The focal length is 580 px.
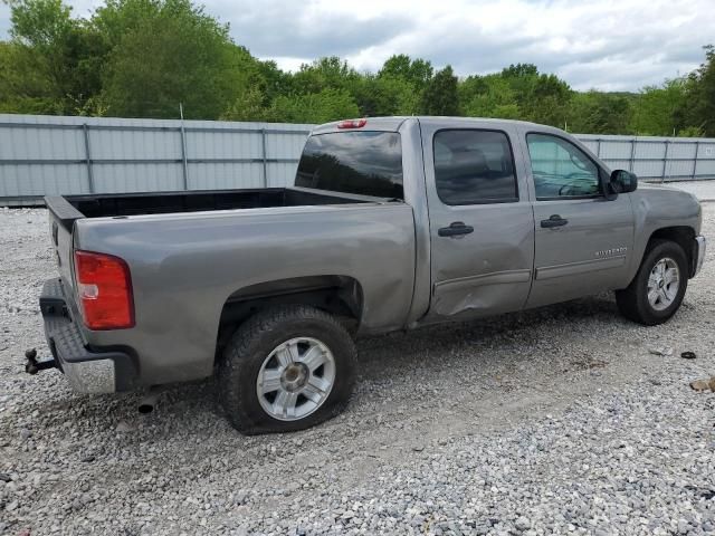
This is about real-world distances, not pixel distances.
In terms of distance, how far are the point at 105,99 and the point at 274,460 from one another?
127ft

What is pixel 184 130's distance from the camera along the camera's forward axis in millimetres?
17391

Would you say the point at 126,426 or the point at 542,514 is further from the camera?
the point at 126,426

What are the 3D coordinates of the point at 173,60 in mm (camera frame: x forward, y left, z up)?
(34500, 10920, 12314)

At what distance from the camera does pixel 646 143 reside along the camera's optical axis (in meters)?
27.7

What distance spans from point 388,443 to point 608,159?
26.3m

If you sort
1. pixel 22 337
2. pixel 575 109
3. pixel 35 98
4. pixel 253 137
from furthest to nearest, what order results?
1. pixel 575 109
2. pixel 35 98
3. pixel 253 137
4. pixel 22 337

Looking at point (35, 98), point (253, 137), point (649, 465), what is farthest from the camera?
point (35, 98)

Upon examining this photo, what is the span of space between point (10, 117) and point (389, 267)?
15.7m

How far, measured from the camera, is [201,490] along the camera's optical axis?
2889 mm

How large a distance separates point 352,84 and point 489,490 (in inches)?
2656

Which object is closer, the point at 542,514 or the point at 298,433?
the point at 542,514

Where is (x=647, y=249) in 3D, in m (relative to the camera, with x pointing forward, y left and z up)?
(5.18, -2.59, 0.16)

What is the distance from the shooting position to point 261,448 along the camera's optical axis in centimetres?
328

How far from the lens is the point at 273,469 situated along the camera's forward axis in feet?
10.1

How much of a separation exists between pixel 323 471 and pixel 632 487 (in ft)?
5.08

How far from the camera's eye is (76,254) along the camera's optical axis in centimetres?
279

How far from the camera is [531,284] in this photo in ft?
14.2

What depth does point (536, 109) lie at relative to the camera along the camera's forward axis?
52406 millimetres

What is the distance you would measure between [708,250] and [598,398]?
22.7 ft

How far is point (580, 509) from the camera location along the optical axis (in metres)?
2.69

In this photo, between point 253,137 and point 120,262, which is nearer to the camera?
point 120,262

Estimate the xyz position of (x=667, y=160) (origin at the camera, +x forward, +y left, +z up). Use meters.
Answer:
(28.62, -15.28, 5.32)
